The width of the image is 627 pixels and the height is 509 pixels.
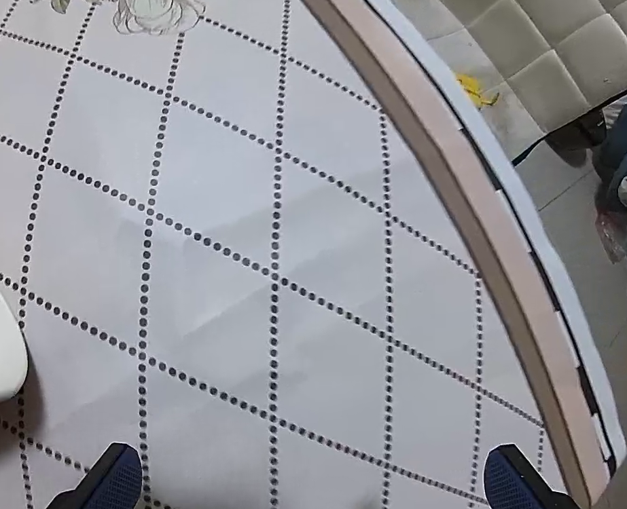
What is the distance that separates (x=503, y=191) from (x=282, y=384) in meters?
0.180

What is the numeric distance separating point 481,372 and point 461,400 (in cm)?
2.0

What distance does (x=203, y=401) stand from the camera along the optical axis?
0.167m

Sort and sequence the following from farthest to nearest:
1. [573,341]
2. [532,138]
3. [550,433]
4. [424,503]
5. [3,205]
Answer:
[532,138], [573,341], [550,433], [424,503], [3,205]

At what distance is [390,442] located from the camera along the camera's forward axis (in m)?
0.188

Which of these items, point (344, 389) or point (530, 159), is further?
point (530, 159)

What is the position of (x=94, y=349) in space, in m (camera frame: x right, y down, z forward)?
(-0.093, 0.037, 0.157)

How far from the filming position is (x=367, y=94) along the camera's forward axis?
229mm

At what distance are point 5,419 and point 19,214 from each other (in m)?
0.093

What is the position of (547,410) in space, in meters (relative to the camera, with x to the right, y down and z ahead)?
(0.151, 0.093, 0.225)

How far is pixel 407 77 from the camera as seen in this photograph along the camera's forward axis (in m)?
0.241

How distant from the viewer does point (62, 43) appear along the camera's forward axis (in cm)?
18.1

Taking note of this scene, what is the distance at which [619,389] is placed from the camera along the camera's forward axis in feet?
4.171

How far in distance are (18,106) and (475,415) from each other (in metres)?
0.296

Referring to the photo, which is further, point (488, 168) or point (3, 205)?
point (488, 168)

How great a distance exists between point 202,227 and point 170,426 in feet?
0.289

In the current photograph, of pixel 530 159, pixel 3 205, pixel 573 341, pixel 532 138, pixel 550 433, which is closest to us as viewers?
pixel 3 205

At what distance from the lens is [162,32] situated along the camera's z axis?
0.200 meters

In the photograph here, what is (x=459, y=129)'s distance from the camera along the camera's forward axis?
24.5cm

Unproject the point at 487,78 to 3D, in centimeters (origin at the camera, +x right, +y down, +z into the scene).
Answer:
(32.2, -34.6, 70.0)

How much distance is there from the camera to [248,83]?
0.208 m

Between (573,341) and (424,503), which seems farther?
(573,341)

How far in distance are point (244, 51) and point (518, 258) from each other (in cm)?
20.0
